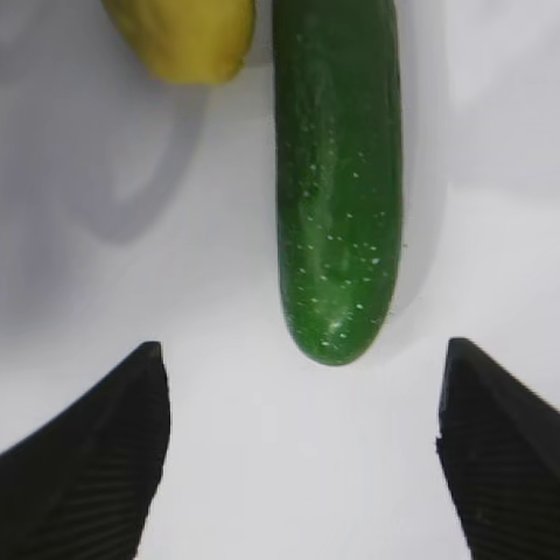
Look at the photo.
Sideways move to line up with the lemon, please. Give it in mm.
It comes to 35 mm to the left.
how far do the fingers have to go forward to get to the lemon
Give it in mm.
The lemon is 101 mm ahead.
